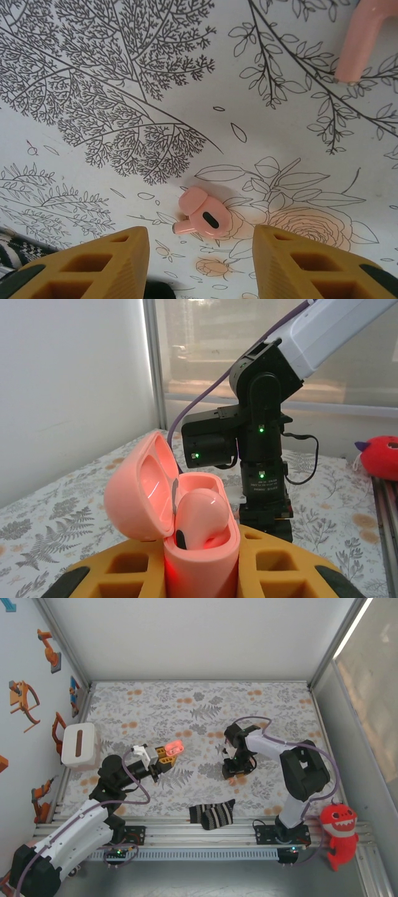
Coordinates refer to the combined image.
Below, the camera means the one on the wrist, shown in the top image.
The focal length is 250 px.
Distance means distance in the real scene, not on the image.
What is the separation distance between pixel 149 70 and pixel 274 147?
1.98 inches

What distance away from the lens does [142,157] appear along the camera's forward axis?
103 millimetres

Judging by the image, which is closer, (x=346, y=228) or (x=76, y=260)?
(x=76, y=260)

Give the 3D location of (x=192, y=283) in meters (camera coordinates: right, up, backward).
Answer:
(-0.005, -0.085, -0.153)

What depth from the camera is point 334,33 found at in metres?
0.06

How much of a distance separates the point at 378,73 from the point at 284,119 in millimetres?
27

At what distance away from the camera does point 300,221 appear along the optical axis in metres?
0.10

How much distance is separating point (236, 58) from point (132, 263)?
2.70 inches

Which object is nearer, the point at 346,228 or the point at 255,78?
the point at 255,78

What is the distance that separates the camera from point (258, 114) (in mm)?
81

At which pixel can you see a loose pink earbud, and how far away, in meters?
[202,217], 0.098 meters

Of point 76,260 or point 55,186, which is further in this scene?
point 55,186

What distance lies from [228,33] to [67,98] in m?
0.07

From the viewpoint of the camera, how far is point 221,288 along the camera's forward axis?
148mm

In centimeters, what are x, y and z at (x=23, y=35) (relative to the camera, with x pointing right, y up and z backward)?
(-6.2, 3.9, -8.5)

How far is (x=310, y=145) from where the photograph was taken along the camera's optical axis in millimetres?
83

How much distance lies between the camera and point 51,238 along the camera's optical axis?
0.16 m

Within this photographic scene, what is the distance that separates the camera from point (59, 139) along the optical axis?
0.359 feet
